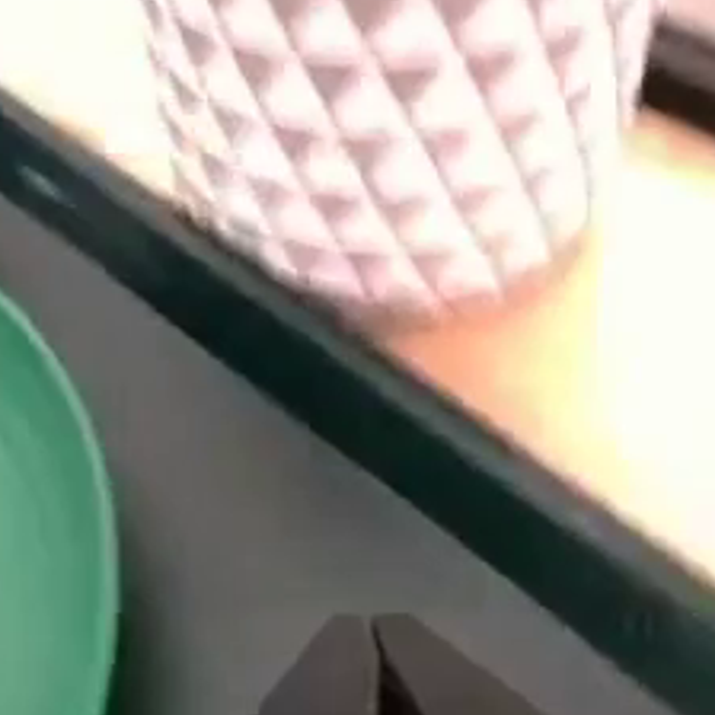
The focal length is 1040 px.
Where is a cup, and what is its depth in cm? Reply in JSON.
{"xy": [397, 36], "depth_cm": 20.2}
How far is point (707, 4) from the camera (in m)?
0.331
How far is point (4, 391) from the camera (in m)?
0.243
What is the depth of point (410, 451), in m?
0.239
